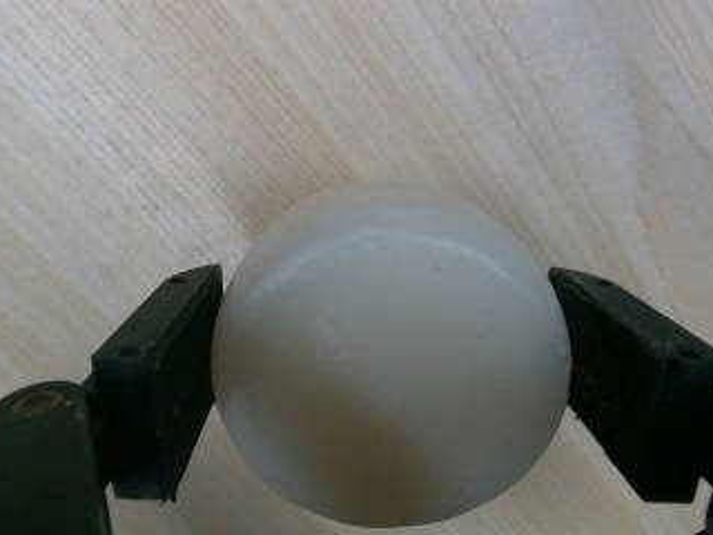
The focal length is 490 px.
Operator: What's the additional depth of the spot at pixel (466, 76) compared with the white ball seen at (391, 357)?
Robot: 4.8 centimeters
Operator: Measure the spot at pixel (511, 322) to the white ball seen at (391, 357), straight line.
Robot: 1.9 centimeters
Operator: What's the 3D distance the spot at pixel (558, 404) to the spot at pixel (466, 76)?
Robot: 8.2 centimeters
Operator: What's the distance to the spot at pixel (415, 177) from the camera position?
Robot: 13.0 centimeters
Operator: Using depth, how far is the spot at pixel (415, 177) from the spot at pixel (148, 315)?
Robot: 7.9 centimeters
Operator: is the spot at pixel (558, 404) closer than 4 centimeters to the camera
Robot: no
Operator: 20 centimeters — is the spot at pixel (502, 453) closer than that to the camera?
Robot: yes
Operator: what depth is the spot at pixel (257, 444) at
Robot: 8.1 centimeters
